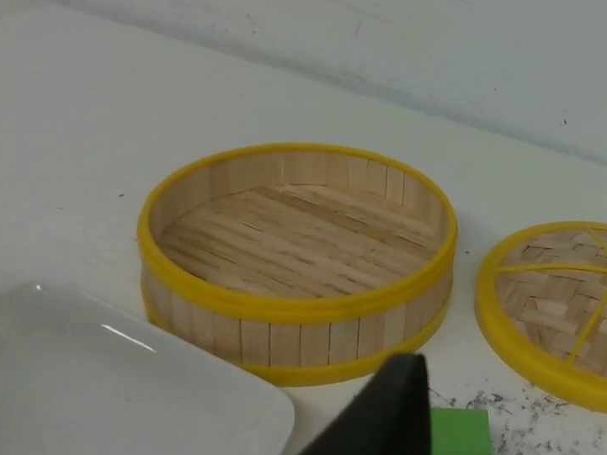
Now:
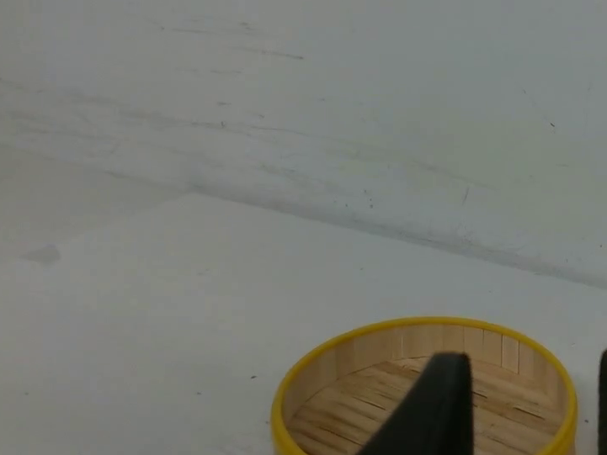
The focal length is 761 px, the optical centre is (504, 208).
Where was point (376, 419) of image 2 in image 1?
[254, 240]
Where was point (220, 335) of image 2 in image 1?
[84, 152]
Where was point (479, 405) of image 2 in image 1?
[359, 231]
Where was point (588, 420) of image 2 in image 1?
[468, 252]
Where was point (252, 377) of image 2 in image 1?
[119, 195]
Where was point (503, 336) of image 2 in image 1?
[387, 166]
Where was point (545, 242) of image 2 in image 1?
[439, 82]
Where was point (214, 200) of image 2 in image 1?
[78, 15]
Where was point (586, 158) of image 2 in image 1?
out of view
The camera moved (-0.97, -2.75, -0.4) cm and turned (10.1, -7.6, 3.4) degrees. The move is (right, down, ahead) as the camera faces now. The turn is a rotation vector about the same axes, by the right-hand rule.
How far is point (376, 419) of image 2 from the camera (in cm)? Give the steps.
In image 1: (254, 240)
Lens distortion: small
With the camera's turn undone = (254, 240) rotated by (-10.1, 7.6, -3.4) degrees = (364, 385)
Disparity in y = 385 − 419 = -34 px
Pixels from centre = 385 − 208 = 177 px
Depth = (focal length × move down − pixels from centre × move ahead) ÷ disparity = (761 × (-2.75) − 177 × (-0.4)) ÷ (-34) = (-2092.75 − (-70.8)) ÷ (-34) = -2021.95 ÷ (-34) = 59.5 cm
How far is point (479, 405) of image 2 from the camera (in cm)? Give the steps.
In image 1: (359, 231)
Lens distortion: small
With the camera's turn undone = (359, 231) rotated by (-10.1, 7.6, -3.4) degrees = (465, 372)
Disparity in y = 372 − 405 = -33 px
Pixels from centre = 372 − 208 = 164 px
Depth = (focal length × move down − pixels from centre × move ahead) ÷ disparity = (761 × (-2.75) − 164 × (-0.4)) ÷ (-33) = (-2092.75 − (-65.6)) ÷ (-33) = -2027.15 ÷ (-33) = 61.4 cm
